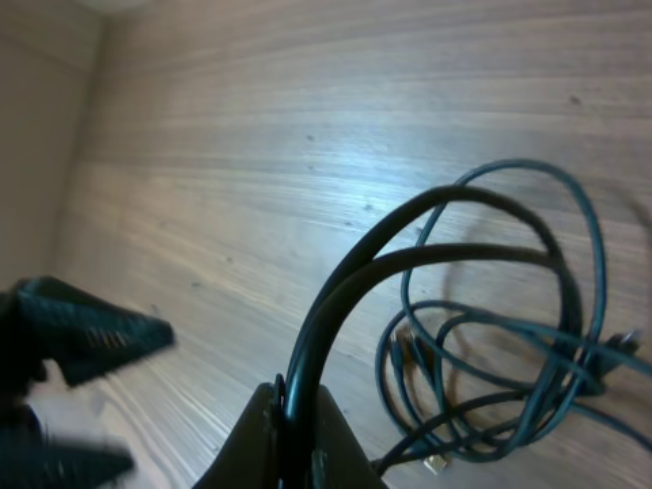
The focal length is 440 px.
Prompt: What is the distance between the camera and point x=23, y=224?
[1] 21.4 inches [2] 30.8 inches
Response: 2

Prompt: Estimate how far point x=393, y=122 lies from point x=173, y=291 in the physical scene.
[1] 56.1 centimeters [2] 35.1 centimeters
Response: 2

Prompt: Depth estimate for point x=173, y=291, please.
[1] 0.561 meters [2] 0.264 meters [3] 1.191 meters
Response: 1

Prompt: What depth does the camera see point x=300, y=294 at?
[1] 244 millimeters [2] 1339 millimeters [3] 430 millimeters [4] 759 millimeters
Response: 3

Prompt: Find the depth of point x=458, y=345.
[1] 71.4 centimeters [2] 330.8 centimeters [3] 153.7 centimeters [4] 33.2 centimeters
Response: 4

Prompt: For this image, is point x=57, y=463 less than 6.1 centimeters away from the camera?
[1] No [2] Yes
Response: 1

